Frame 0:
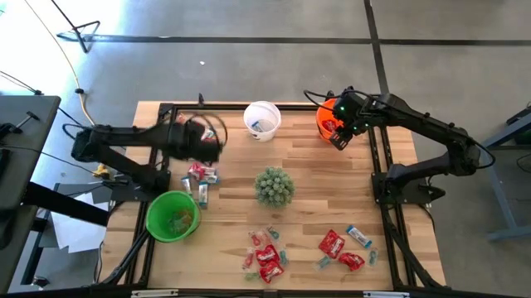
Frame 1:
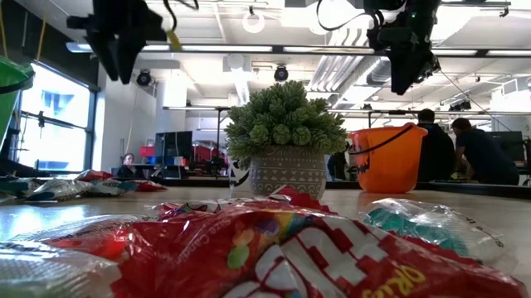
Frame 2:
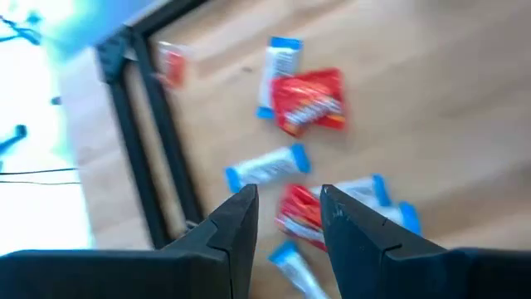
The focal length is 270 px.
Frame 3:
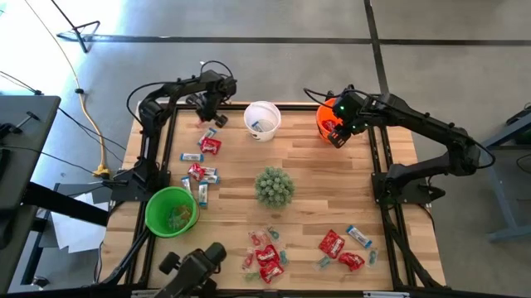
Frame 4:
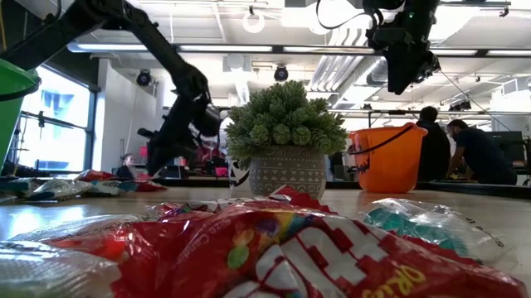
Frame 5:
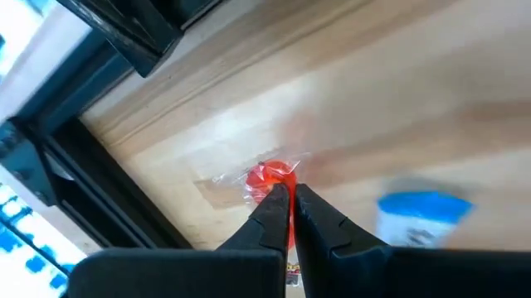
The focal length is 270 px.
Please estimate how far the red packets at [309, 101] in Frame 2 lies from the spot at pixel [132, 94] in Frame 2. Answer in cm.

25.1 centimeters

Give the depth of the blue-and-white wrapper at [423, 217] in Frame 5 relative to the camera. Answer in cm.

11.4 centimeters

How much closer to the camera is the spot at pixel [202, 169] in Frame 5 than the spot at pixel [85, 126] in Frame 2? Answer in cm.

24.3 centimeters

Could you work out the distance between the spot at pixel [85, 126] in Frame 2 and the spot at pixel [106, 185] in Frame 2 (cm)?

9.9 centimeters

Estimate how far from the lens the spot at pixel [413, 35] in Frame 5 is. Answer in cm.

8.6 centimeters

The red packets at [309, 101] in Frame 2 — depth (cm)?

29.5 centimeters

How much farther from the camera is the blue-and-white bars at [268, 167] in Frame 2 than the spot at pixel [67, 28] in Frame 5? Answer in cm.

17.4 centimeters

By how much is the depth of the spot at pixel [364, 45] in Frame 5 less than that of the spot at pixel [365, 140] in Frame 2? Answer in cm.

19.6 centimeters

